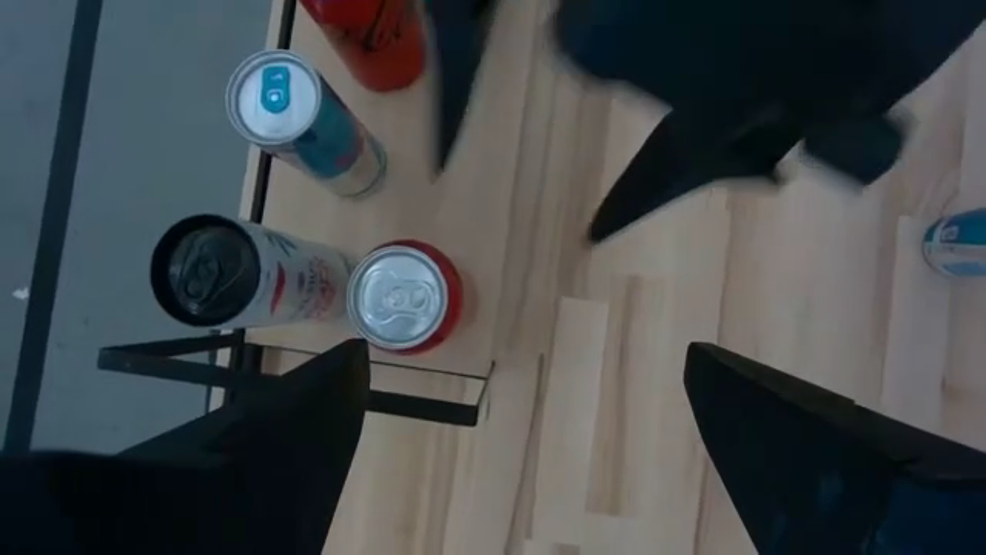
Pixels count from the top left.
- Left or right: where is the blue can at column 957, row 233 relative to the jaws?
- right
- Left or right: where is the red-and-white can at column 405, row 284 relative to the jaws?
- left
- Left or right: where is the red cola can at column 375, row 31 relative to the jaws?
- left
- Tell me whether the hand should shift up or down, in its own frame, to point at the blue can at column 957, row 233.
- down
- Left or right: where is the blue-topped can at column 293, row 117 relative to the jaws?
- left
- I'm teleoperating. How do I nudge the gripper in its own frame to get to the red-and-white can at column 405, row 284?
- 5.9cm to the left, 3.6cm down, 15.3cm forward
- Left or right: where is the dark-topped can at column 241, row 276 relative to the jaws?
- left
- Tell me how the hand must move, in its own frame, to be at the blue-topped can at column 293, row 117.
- 11.8cm to the left, 4.8cm up, 17.9cm forward
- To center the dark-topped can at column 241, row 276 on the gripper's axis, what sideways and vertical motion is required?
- 13.2cm to the left, 2.3cm down
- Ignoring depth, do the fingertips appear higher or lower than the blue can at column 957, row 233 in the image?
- lower
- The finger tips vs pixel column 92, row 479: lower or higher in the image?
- higher
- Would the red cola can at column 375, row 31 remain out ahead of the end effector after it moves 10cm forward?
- yes
